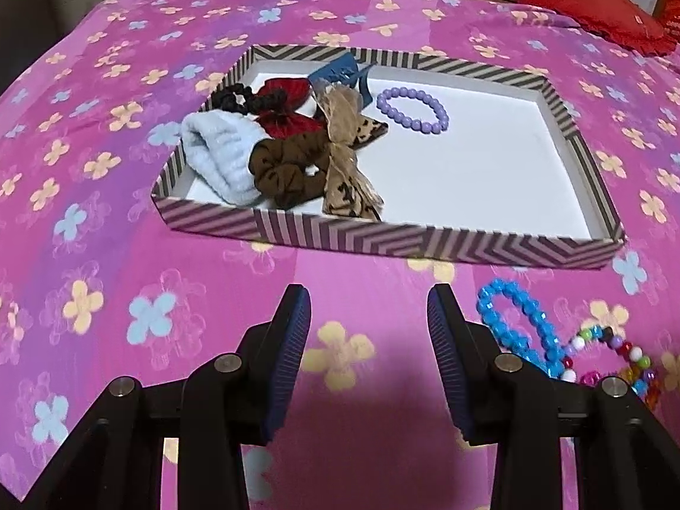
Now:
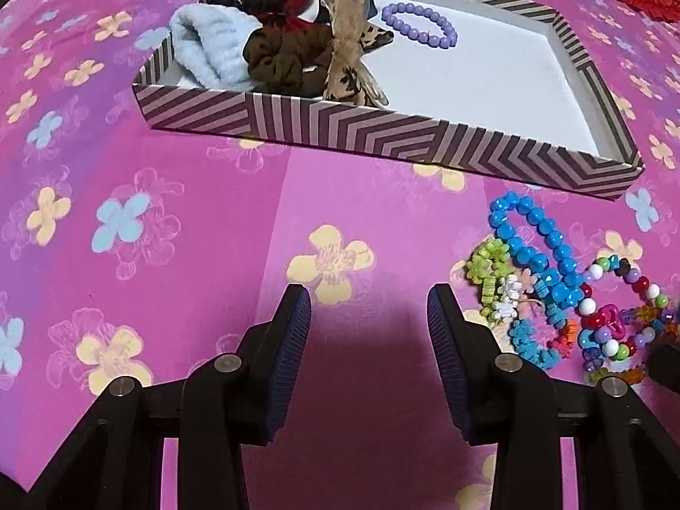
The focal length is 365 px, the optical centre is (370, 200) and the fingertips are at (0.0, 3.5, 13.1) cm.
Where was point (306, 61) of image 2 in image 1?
[306, 164]
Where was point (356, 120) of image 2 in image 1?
[353, 230]
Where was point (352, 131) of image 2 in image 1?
[350, 237]
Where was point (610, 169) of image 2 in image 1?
[592, 246]
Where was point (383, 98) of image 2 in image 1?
[378, 201]
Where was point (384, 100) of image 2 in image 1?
[379, 202]
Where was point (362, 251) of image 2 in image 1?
[363, 343]
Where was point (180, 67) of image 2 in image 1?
[193, 171]
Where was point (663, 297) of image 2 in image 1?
[645, 359]
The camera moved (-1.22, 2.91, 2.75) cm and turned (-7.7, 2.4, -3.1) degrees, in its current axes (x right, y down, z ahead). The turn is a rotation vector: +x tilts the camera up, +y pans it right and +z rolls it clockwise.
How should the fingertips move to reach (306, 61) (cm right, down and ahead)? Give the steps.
Same point in image 1: (306, 164)
Lens distortion: too large to triangulate
Depth by eye ≈ 22.6 cm
Right of the camera ≈ -4.2 cm
Down from the camera ≈ -9.2 cm
Offset = (right, down, depth) - fingertips = (-4.2, -9.2, 22.6) - (0.0, 3.5, 13.1) = (-4.2, -12.7, 9.5) cm
Between the fingers? no
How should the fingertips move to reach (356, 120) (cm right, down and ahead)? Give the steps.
Same point in image 1: (353, 230)
Lens distortion: small
Without the rotation = (353, 230) rotated by (7.7, -2.4, 3.1) degrees = (337, 180)
Shift in y = 180 - 120 = 60 px
Pixels from centre = 180 - 200 = -20 px
Depth = (focal length × move down - pixels from centre × move ahead) / shift = (365 × 2.91 - (-20) × 2.75) / 60 = (1062.15 - (-55)) / 60 = 1117.15 / 60 = 18.6 cm
Right of the camera = (x - centre x) × depth / focal length = (356 - 370) × 18.6 / 365 = -0.7 cm
Down from the camera = (y - centre y) × depth / focal length = (120 - 200) × 18.6 / 365 = -4.1 cm
Offset = (right, down, depth) - fingertips = (-0.7, -4.1, 18.6) - (0.0, 3.5, 13.1) = (-0.7, -7.6, 5.5) cm
Between the fingers? no
